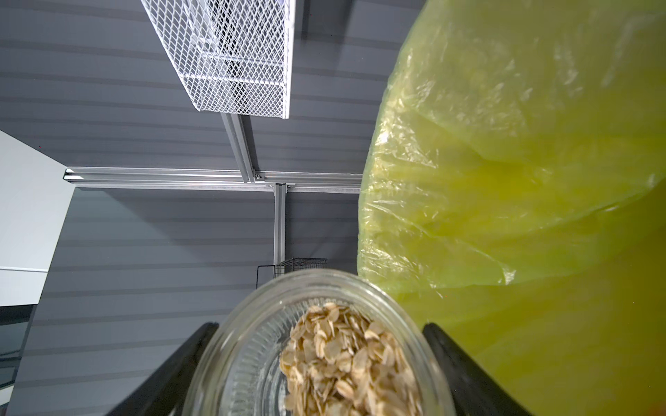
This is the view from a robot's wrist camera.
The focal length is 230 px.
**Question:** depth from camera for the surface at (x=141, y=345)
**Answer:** About 54.3 centimeters.

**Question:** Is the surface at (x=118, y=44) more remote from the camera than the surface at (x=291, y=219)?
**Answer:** No.

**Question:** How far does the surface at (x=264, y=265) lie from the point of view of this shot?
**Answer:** About 62.8 centimeters.

